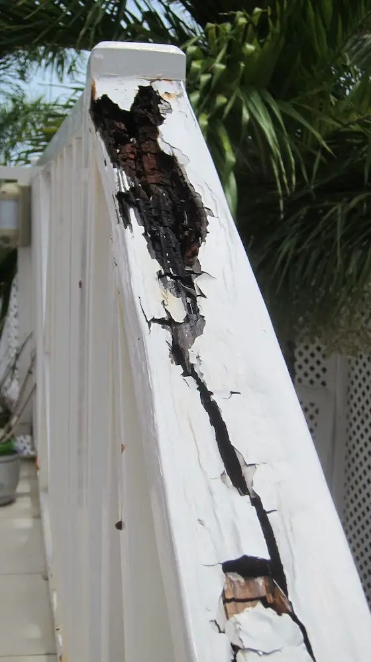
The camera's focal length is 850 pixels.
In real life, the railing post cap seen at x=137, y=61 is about 105 mm long.
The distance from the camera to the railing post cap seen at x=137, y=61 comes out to 939 mm.
